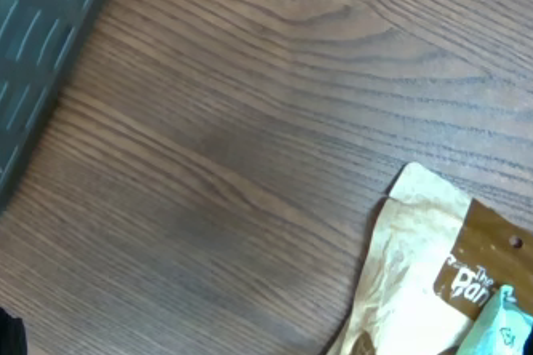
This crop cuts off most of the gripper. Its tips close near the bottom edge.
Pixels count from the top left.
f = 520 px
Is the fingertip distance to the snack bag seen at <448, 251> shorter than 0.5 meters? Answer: Yes.
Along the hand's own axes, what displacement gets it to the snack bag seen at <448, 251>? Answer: 0.109 meters to the right / 0.115 meters down / 0.181 meters forward.
